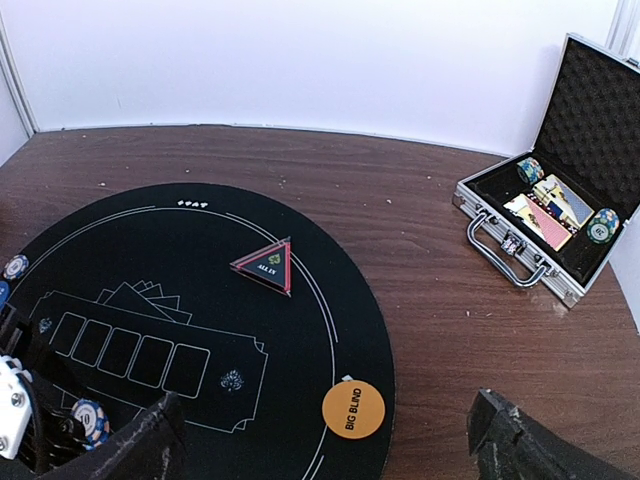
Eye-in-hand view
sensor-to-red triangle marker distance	33 centimeters.
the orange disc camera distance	24 centimeters.
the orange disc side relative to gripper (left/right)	Right.
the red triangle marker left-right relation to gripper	Left.
